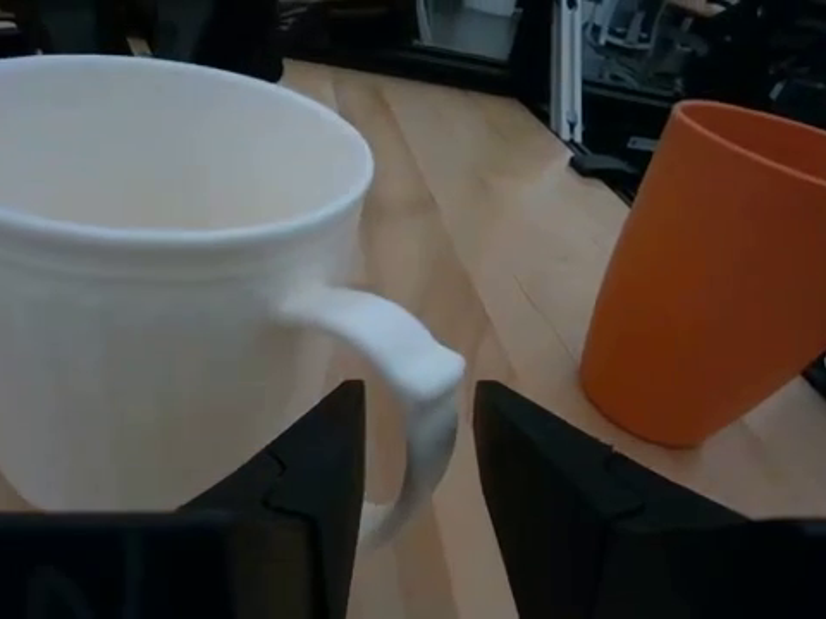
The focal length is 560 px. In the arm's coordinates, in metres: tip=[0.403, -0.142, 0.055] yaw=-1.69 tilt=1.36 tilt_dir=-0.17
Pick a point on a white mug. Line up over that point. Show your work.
White mug: pixel (131, 189)
Where the gripper would land: (369, 582)
Gap right in the image ≈ -0.081 m
Gap up in the image ≈ 0.064 m
Image right, in the arm's axes = (cos(yaw), sin(yaw)) = (cos(-1.69), sin(-1.69)) = (-0.119, -0.993)
Image up, in the arm's axes = (-sin(yaw), cos(yaw)) = (0.993, -0.119)
Move = gap right · image right + gap up · image up = -0.081 · (-0.119, -0.993) + 0.064 · (0.993, -0.119) = (0.073, 0.073) m
Goal = tip + move = (0.403, -0.142) + (0.073, 0.073) = (0.476, -0.069) m
Distance to move = √(0.073² + 0.073²) = 0.103 m
Lined up before the move (within 0.02 m)? 0.103 ≥ 0.02, so no
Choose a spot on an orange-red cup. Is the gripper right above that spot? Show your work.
Orange-red cup: pixel (771, 241)
Where the gripper would land: (369, 582)
Gap right in the image ≈ 0.086 m
Gap up in the image ≈ 0.048 m
Image right, in the arm's axes = (cos(yaw), sin(yaw)) = (cos(-1.69), sin(-1.69)) = (-0.119, -0.993)
Image up, in the arm's axes = (-sin(yaw), cos(yaw)) = (0.993, -0.119)
Move = gap right · image right + gap up · image up = 0.086 · (-0.119, -0.993) + 0.048 · (0.993, -0.119) = (0.037, -0.091) m
Goal = tip + move = (0.403, -0.142) + (0.037, -0.091) = (0.440, -0.233) m
Distance to move = √(0.037² + (-0.091)²) = 0.098 m
Lined up (within 0.02 m)? 0.098 ≥ 0.02, so no
